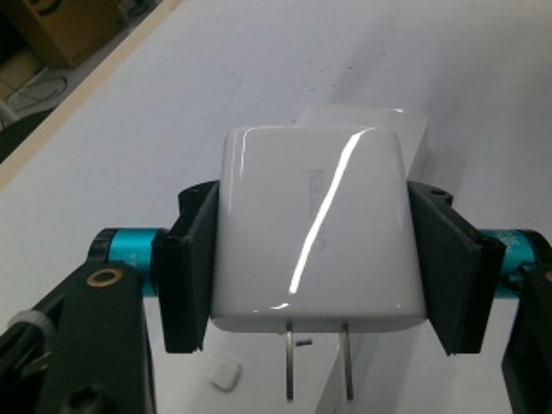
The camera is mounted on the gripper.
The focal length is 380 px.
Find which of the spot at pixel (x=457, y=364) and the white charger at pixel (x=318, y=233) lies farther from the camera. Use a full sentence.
Of the spot at pixel (x=457, y=364) and the white charger at pixel (x=318, y=233), the more distant from the viewpoint is the spot at pixel (x=457, y=364).
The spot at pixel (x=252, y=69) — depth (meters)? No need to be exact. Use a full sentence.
Looking through the camera, the spot at pixel (x=252, y=69) is about 0.38 m away.
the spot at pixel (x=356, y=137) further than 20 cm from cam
no
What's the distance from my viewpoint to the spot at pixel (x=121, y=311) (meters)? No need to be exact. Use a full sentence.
Looking through the camera, the spot at pixel (x=121, y=311) is about 0.06 m away.
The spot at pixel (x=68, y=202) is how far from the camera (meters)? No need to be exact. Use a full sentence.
The spot at pixel (x=68, y=202) sits 0.33 m from the camera.
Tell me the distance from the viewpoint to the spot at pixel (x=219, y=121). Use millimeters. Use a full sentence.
The z-distance from the camera to the spot at pixel (x=219, y=121) is 342 mm.
